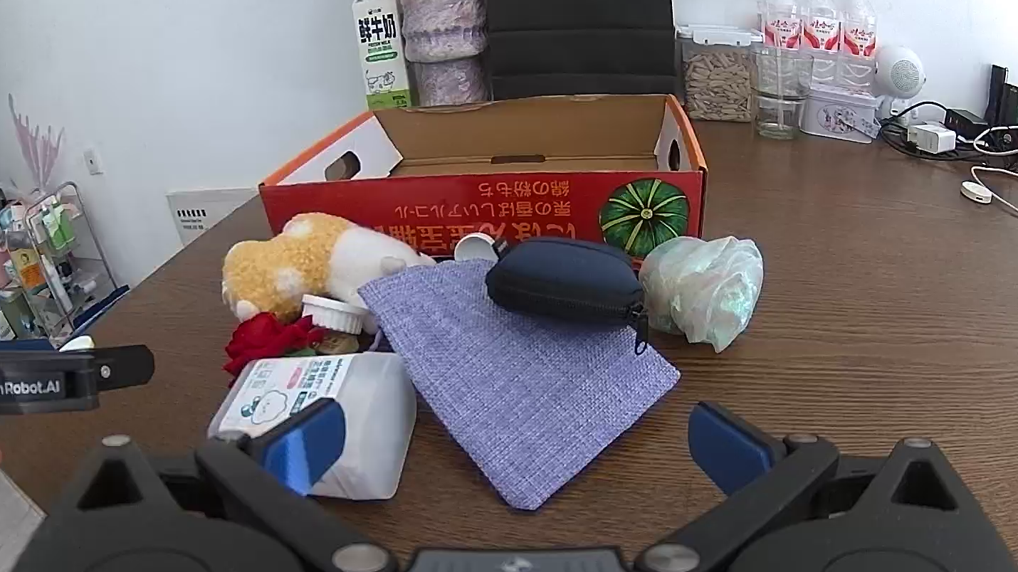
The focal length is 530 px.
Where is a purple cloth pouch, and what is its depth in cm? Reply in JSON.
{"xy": [518, 370], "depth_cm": 24.0}
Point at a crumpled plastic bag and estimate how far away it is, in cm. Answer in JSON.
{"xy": [707, 292], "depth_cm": 25.6}
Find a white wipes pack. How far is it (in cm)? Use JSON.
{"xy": [373, 424], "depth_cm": 20.7}
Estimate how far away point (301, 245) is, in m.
0.32
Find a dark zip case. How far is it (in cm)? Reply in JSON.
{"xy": [564, 288], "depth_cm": 22.5}
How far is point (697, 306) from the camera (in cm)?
25.9
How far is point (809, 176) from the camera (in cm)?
48.8
